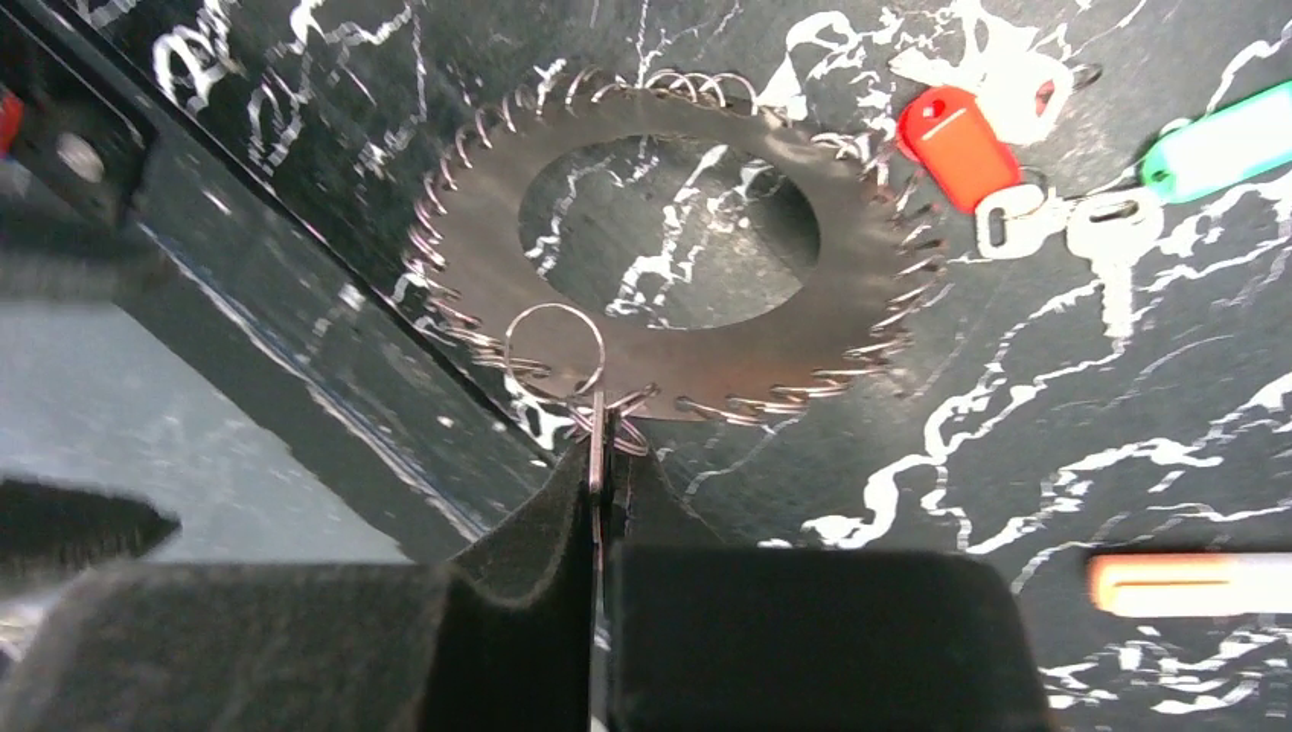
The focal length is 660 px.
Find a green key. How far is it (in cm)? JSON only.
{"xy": [1231, 145], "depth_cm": 19.5}
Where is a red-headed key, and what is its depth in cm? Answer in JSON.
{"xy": [943, 128], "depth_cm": 20.9}
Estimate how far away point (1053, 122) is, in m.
0.207
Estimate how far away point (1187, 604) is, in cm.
24.8
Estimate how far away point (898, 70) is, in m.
0.213
